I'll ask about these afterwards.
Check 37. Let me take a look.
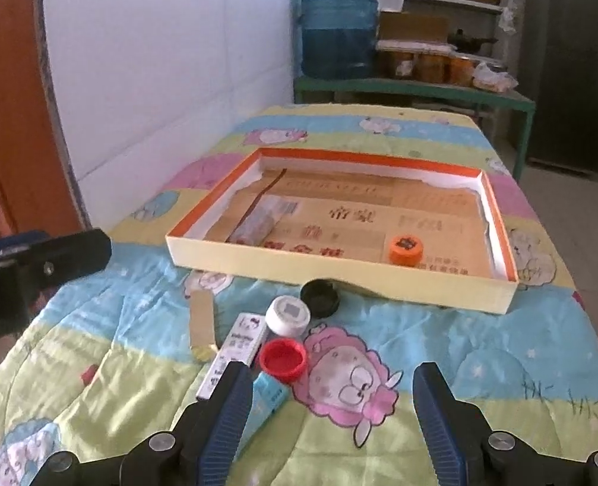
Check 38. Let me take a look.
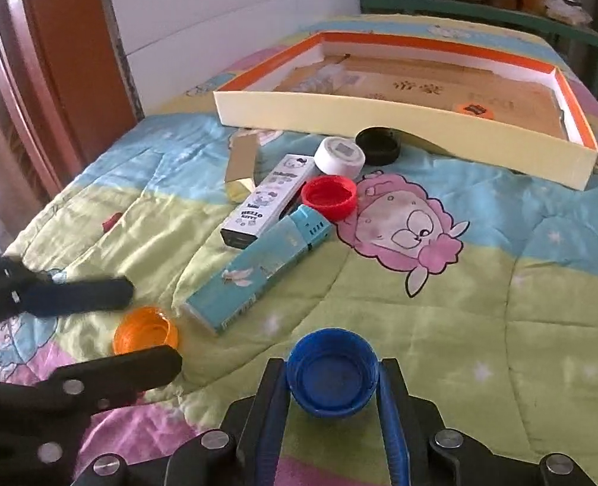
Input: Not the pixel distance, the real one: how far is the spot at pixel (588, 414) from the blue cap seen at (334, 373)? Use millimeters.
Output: 106 mm
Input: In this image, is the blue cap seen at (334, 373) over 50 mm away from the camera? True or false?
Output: true
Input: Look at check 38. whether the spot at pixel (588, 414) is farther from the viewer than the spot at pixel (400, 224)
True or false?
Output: false
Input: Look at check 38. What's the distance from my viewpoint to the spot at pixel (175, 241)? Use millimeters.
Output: 205 mm
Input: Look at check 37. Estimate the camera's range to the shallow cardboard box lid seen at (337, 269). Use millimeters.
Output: 276 mm
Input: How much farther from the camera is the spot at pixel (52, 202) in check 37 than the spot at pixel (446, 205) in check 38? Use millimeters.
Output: 116 mm
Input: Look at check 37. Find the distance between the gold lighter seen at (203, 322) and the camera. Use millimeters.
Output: 249 mm
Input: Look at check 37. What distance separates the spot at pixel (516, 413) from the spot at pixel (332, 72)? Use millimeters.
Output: 1155 mm
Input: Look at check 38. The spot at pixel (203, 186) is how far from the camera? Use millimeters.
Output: 242 mm
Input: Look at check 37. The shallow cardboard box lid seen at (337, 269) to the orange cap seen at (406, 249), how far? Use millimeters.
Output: 73 mm
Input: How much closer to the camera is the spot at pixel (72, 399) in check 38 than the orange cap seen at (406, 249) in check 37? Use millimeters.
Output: 212 mm
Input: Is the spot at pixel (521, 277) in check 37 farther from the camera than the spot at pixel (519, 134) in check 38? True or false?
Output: true
